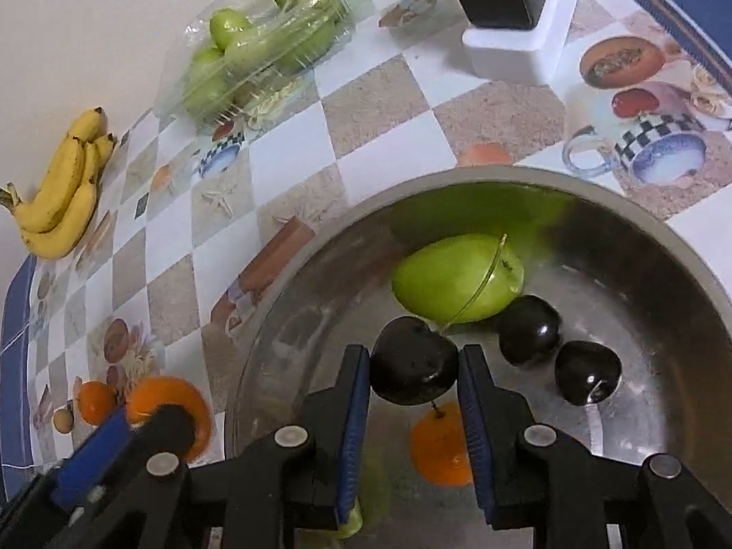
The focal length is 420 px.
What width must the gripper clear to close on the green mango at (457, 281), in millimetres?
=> 36mm
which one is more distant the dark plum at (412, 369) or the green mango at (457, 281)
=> the green mango
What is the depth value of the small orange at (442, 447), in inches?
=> 5.7in
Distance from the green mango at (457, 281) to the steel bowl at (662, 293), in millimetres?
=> 82mm
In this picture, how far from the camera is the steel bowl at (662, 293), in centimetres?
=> 14.1cm
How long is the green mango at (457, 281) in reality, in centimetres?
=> 5.7cm
